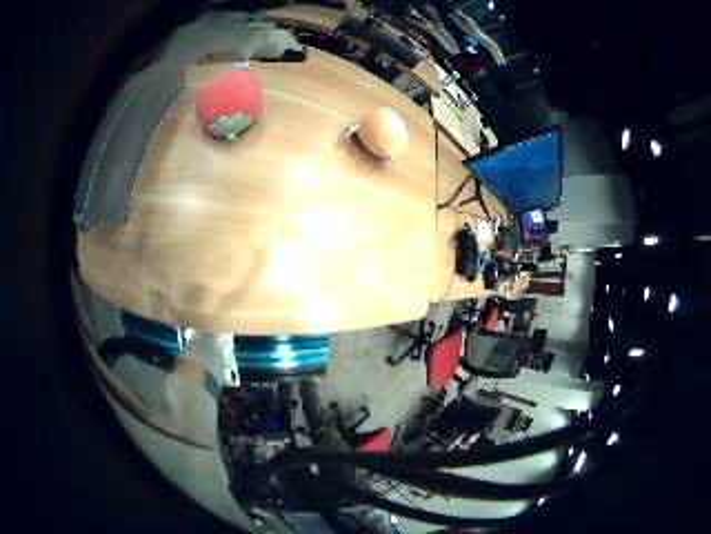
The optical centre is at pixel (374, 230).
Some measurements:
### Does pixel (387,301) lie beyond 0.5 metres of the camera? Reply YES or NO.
NO.

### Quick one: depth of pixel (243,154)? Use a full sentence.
The depth at pixel (243,154) is 0.227 metres.

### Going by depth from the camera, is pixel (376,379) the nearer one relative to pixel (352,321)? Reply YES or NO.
NO.

